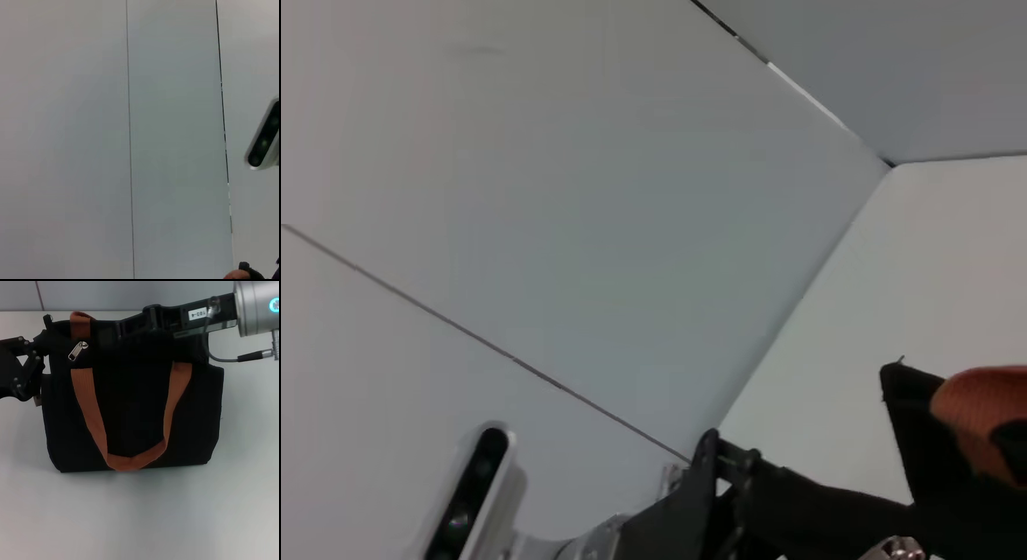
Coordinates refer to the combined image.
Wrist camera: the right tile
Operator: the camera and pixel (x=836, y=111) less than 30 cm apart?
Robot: No.
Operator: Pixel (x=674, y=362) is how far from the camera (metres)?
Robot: ~0.773 m.
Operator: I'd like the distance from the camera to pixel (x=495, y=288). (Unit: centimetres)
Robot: ~70.9 cm.
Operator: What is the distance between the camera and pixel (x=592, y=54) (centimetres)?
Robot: ~69.8 cm.
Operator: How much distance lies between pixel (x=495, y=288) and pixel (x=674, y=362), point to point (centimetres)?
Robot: ~20.9 cm.
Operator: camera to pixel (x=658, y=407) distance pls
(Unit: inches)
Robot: ~30.5 in.
